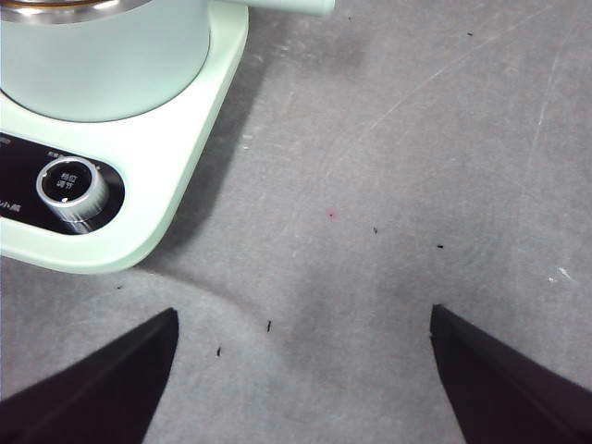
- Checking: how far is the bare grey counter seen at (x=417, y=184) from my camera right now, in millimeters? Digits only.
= 353
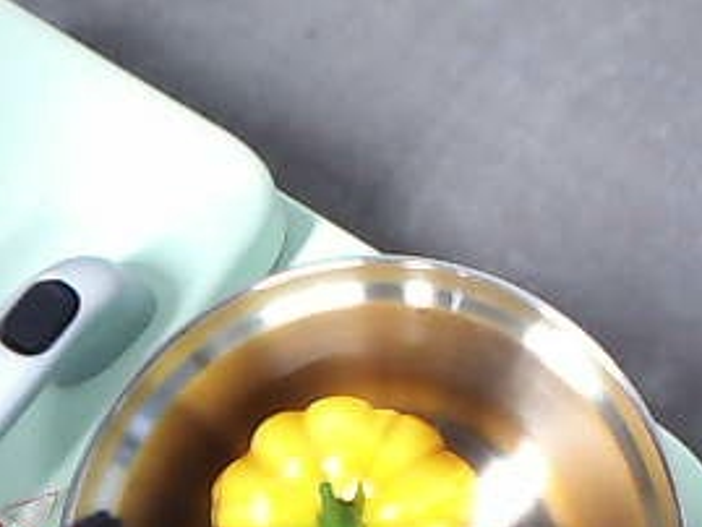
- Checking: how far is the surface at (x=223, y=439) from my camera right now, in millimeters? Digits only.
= 335
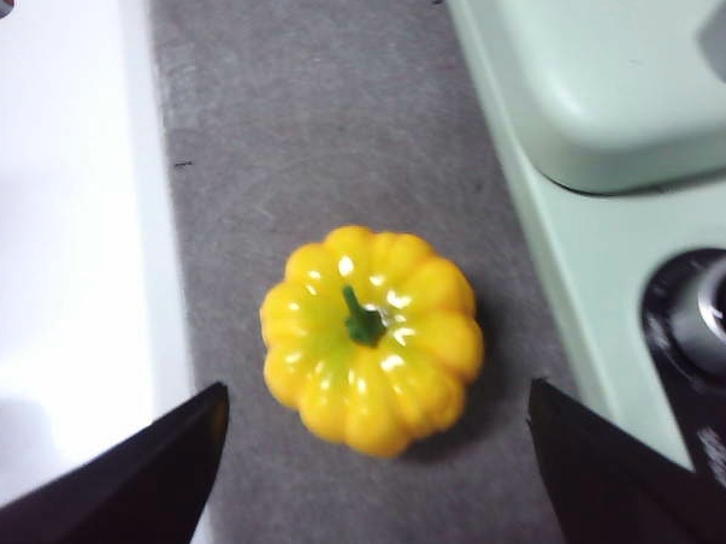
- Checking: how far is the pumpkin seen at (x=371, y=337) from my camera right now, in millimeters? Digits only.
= 179
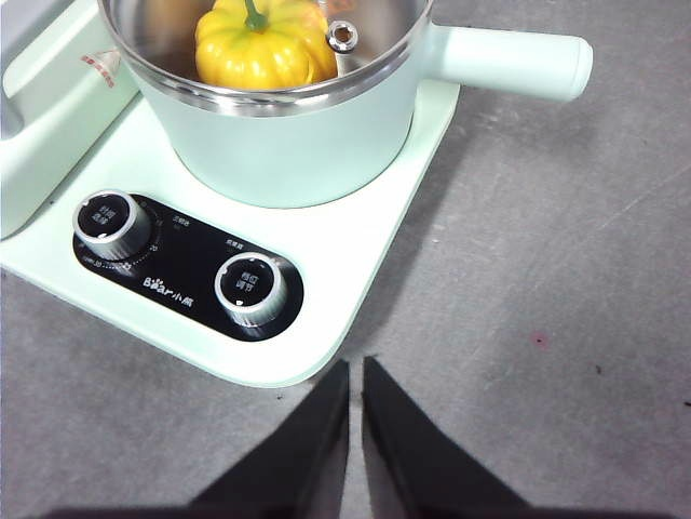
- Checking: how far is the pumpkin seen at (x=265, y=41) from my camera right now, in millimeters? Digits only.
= 261
